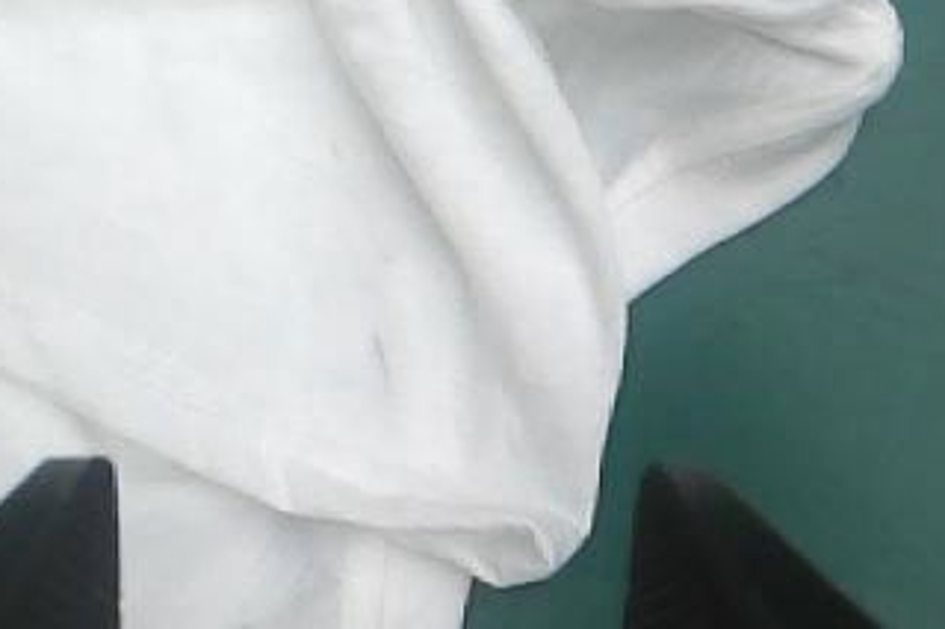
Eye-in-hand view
> so is the T-shirt at (217, 190) left of the tool tip or what
Return a boolean.
true
> Would moving the gripper 30 cm in its pointing direction leave it still before the T-shirt at (217, 190)? Return a boolean.
false
